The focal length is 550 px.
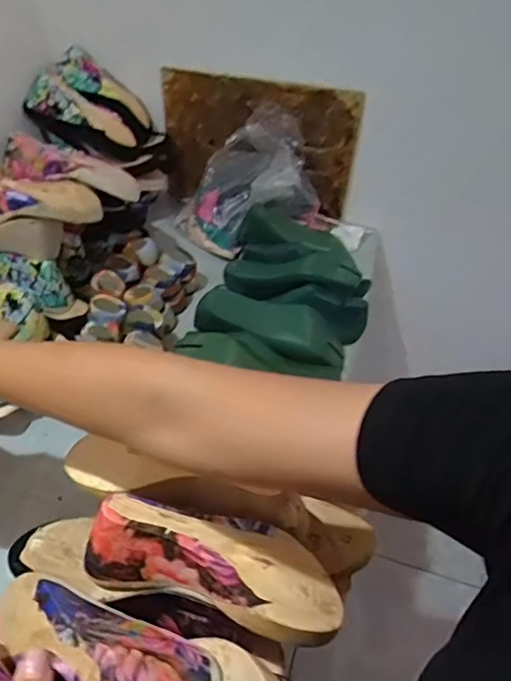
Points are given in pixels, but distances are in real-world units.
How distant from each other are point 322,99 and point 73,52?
0.48 metres

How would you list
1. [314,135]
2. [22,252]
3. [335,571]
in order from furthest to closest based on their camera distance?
[314,135] → [22,252] → [335,571]

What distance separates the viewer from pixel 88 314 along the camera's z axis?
0.85 metres

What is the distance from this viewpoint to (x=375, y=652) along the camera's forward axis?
1237mm

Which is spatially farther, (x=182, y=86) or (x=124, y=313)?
(x=182, y=86)

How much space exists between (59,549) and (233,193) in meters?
0.74

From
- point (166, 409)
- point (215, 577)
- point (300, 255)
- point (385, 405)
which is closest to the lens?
point (385, 405)

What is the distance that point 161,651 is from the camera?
380 mm

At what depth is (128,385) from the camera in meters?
0.36

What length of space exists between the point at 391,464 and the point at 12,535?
586 millimetres

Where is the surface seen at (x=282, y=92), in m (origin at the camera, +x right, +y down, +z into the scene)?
(0.049, -0.462, 1.059)

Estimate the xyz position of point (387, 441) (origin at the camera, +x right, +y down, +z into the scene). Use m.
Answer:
(0.063, 0.049, 0.267)

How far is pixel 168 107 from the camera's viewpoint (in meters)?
1.10

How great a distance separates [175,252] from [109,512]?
58.2 centimetres

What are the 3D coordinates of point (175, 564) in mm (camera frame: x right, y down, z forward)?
(-66, 187, 450)

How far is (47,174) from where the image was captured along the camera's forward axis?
899 millimetres

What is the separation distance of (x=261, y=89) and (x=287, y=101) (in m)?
0.06

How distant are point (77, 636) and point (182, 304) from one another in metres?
0.65

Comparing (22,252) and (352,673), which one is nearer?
(22,252)

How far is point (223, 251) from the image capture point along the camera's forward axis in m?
1.06

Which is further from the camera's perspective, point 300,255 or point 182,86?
point 182,86

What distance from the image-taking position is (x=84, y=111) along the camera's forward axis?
1.01 metres

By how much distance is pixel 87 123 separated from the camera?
3.319ft
